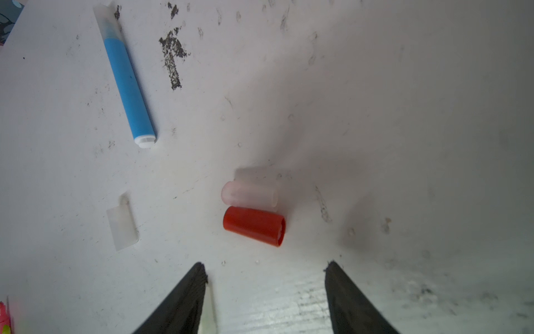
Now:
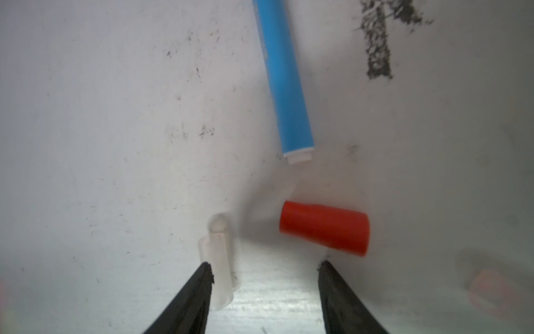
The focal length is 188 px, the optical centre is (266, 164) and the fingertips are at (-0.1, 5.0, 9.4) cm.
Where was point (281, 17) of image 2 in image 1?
[125, 70]
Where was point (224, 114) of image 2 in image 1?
[118, 131]
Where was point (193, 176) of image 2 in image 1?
[109, 174]
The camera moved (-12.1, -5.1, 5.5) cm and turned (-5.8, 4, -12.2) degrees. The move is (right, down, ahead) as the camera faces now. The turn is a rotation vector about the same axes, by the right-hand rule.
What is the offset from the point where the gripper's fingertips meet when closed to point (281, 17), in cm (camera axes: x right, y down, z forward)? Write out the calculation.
Same point in image 1: (125, 70)
Lens distortion: small
With the camera's turn undone = (125, 70) rotated by (5.8, -4, 12.2) degrees = (121, 5)
Parallax in x = 121 - 281 = -160 px
Pixels from centre = 121 - 266 = -145 px
Depth = (focal length * move right - pixels from centre * move ahead) / parallax = (188 * (-12.1) - (-145) * 5.5) / (-160) = (-2274.8 - (-797.5)) / (-160) = -1477.3 / (-160) = 9.2 cm
Right of the camera: about 0.8 cm
Down from the camera: about -6.8 cm
Offset = (right, down, depth) - fingertips = (0.8, -6.8, 9.2) - (-0.1, 5.0, 9.4) = (0.9, -11.8, -0.2) cm
Between the fingers? no
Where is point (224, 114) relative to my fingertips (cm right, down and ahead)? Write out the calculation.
Same point in image 1: (118, 131)
Lens distortion: small
With the camera's turn undone = (118, 131) rotated by (5.8, -4, 12.2) degrees = (104, 73)
Parallax in x = 104 - 224 = -120 px
Pixels from centre = 104 - 266 = -162 px
Depth = (focal length * move right - pixels from centre * move ahead) / parallax = (188 * (-12.1) - (-162) * 5.5) / (-120) = (-2274.8 - (-891)) / (-120) = -1383.8 / (-120) = 11.5 cm
Right of the camera: about -2.5 cm
Down from the camera: about -2.8 cm
Offset = (right, down, depth) - fingertips = (-2.5, -2.8, 11.5) - (-0.1, 5.0, 9.4) = (-2.4, -7.8, 2.1) cm
Between the fingers? no
